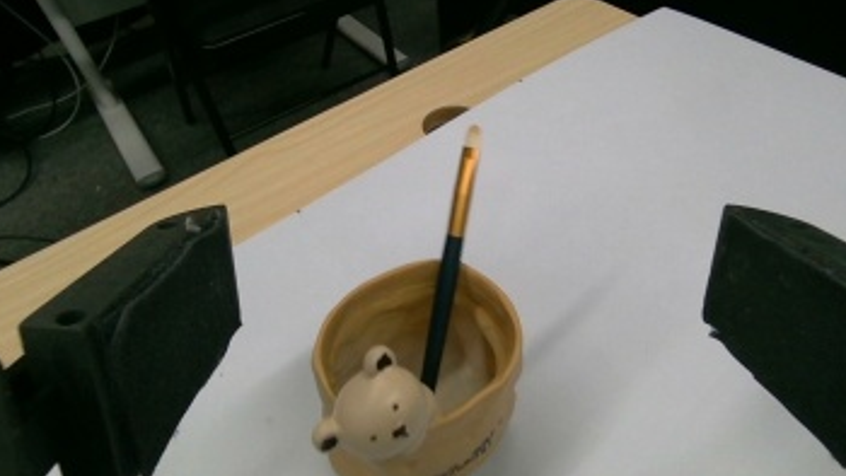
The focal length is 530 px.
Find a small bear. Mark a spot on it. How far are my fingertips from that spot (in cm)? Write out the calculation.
Where the fingertips would meet: pixel (481, 236), depth ~ 11.2 cm
Small bear: pixel (383, 411), depth ~ 15.0 cm
Forward = object depth - fingertip depth = 15.0 - 11.2 = 3.8 cm
Right of the fingertips ~ -2.5 cm
Down from the fingertips ~ 5.1 cm
Straight-line distance = sqrt(forward**2 + right**2 + down**2) = sqrt(3.8**2 + (-2.5)**2 + 5.1**2) = 6.8 cm
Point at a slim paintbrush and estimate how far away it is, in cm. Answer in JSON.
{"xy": [472, 148], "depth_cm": 20.3}
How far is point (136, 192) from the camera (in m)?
1.28
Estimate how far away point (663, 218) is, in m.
0.32
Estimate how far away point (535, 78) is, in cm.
41.6
